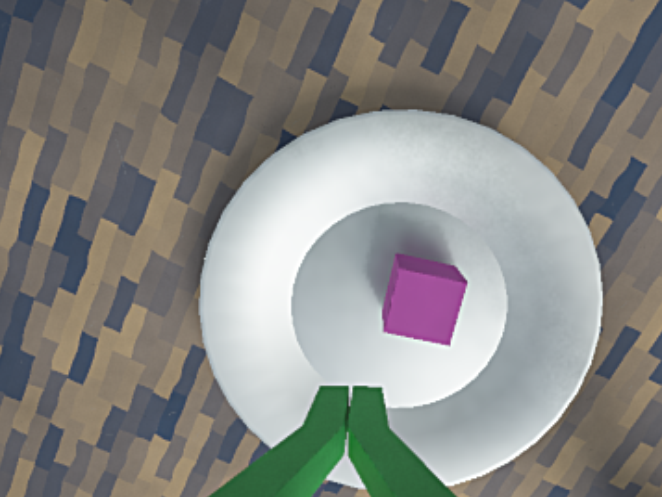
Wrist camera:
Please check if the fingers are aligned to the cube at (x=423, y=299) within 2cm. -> no
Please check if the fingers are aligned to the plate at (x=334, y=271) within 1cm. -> no
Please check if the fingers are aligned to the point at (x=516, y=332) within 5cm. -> no
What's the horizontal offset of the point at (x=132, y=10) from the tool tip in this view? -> 13.9cm left.
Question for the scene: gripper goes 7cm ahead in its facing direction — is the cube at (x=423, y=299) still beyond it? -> yes
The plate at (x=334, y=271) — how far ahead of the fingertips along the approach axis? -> Around 14.5cm forward.
